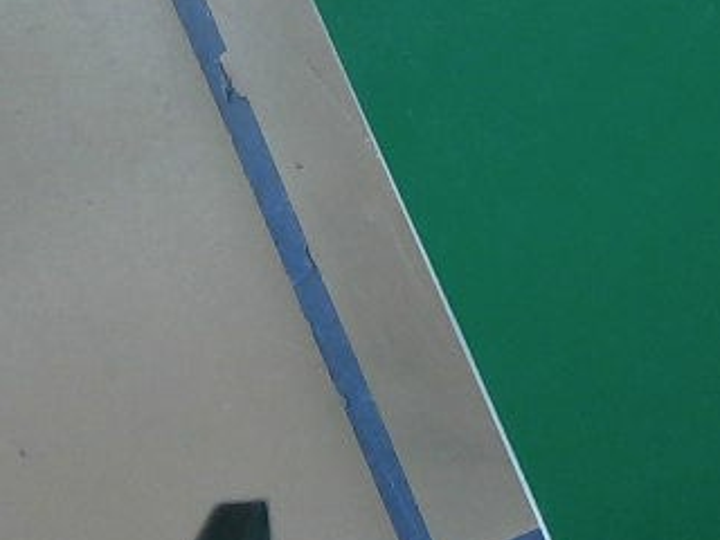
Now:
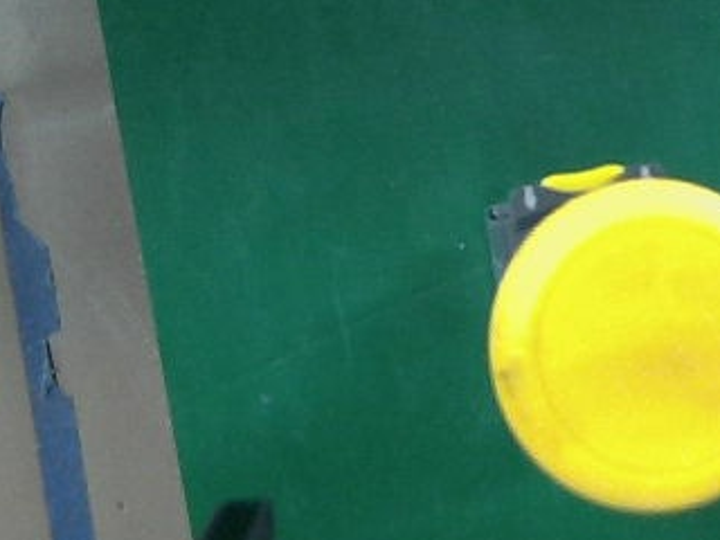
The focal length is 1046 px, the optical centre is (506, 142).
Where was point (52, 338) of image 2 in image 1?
[222, 57]
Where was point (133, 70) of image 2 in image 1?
out of view
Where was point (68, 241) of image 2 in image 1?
out of view
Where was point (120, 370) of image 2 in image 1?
[275, 70]
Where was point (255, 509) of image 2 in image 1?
on the gripper
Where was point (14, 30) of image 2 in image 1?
out of view
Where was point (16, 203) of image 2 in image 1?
out of view
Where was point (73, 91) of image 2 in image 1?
out of view
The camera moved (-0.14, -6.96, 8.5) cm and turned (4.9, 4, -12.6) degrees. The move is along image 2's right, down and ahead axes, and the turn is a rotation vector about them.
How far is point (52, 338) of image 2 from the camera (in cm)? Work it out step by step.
In image 1: (222, 57)
Lens distortion: small
With the camera's turn undone = (222, 57) rotated by (-4.9, -4, 12.6) degrees = (161, 76)
Disparity in y = 76 − 338 = -262 px
Pixels from centre = 76 − 142 = -66 px
Depth = (focal length × move down − pixels from centre × move ahead) / disparity = (1046 × (-6.96) − (-66) × 8.5) / (-262) = (-7280.16 − (-561)) / (-262) = -6719.16 / (-262) = 25.6 cm
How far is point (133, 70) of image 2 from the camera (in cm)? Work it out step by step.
In image 1: out of view, so can't triangulate
Estimated depth ≈ 18.9 cm
